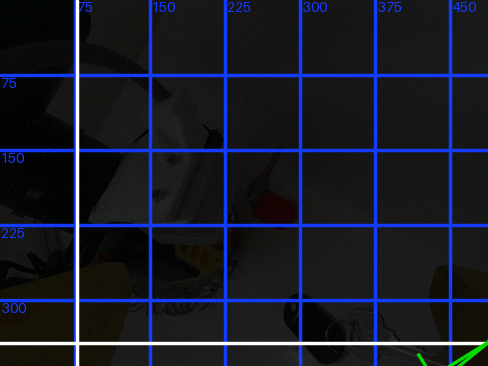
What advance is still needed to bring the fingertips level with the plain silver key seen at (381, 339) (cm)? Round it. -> The along-axis distance from the fingertips to the plain silver key seen at (381, 339) works out to 5 cm.
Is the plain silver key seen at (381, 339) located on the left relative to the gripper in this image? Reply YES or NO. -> NO
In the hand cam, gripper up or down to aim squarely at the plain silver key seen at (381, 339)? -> Aiming the end effector at the plain silver key seen at (381, 339) requires, in the camera image, a move down.
